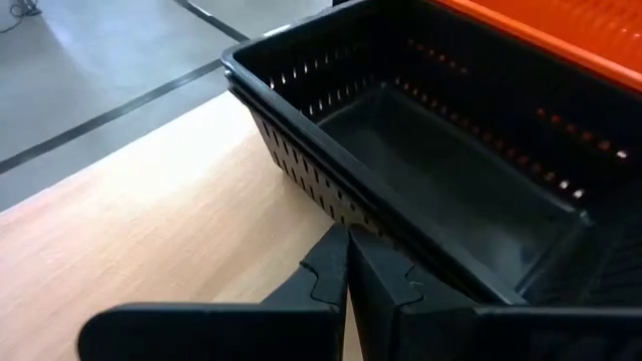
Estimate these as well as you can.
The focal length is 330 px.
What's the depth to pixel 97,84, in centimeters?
The camera is 161.7cm from pixel 97,84.

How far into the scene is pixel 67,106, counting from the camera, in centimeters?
Its depth is about 150.6cm.

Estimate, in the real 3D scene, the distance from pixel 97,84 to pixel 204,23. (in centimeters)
76.8cm

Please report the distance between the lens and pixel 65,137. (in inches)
Around 54.5in.

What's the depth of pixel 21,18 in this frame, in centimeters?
Approximately 200.3cm.

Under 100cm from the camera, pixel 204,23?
No

